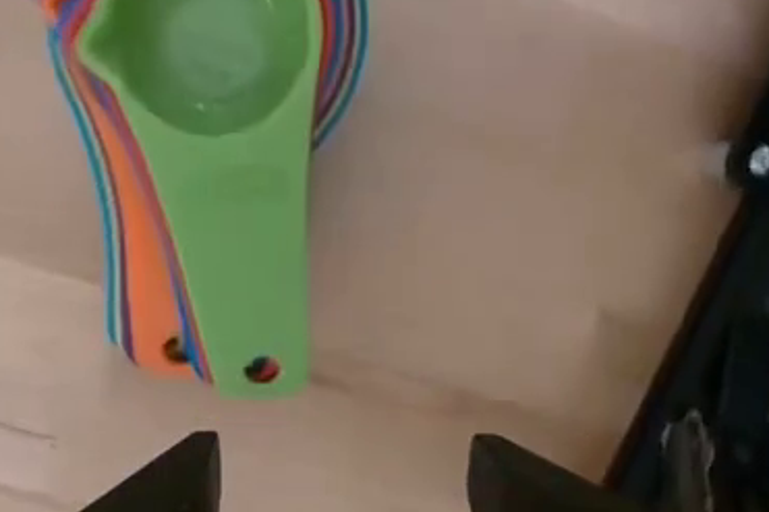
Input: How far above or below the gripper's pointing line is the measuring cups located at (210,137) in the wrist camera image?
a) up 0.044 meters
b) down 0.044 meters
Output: a
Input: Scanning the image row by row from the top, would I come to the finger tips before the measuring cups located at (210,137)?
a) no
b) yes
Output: a
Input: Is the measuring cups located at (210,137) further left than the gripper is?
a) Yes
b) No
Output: a
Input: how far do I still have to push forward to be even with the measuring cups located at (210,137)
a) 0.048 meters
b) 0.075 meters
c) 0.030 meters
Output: b
